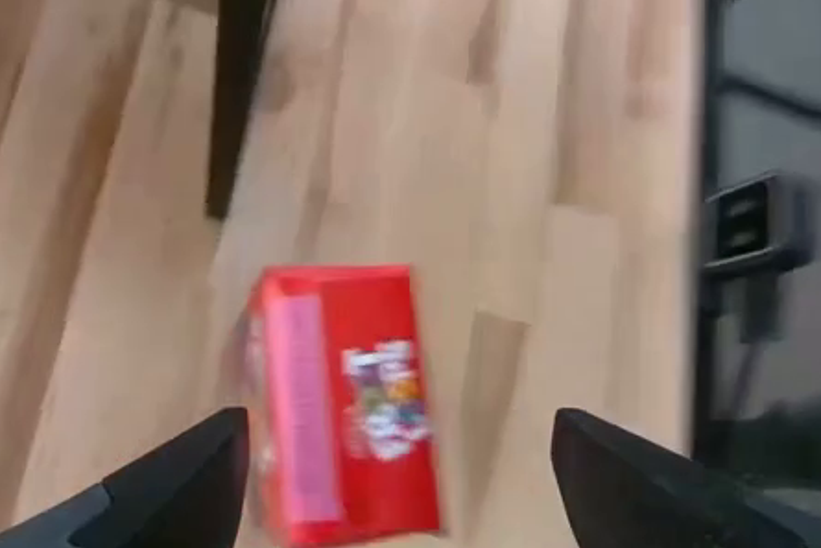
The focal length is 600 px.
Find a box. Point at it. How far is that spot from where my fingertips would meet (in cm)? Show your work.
Where the fingertips would meet: pixel (410, 438), depth ≈ 11.0 cm
Box: pixel (342, 406), depth ≈ 15.4 cm
Forward = object depth - fingertip depth = 15.4 - 11.0 = 4.4 cm
Right of the fingertips ≈ -1.3 cm
Down from the fingertips ≈ 0.0 cm
Total distance = sqrt(forward^2 + right^2 + down^2) = sqrt(4.4^2 + (-1.3)^2 + 0.0^2) = 4.6 cm
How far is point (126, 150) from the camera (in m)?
0.274
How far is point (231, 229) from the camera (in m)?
0.282
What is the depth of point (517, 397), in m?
0.310
